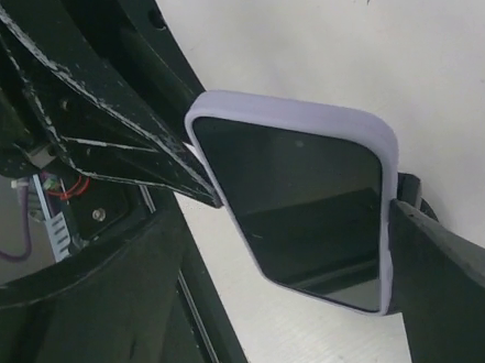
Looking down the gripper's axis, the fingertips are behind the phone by 10 millimetres.
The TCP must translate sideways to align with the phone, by 6 millimetres right.
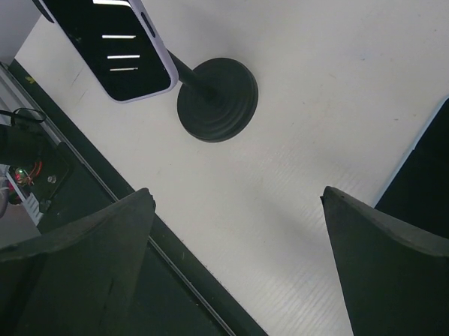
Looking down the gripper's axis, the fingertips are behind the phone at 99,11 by 140 millimetres.
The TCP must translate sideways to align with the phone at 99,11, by 104 millimetres left.
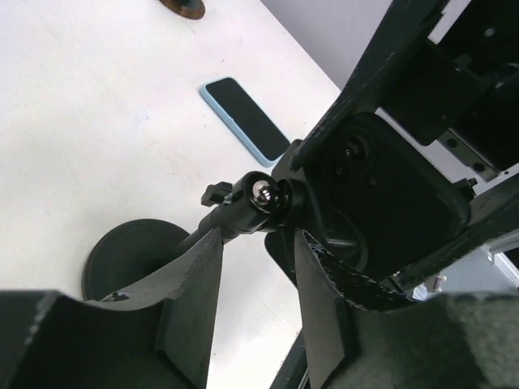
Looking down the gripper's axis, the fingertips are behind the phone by 322 millimetres.
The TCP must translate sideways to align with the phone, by 52 millimetres left.
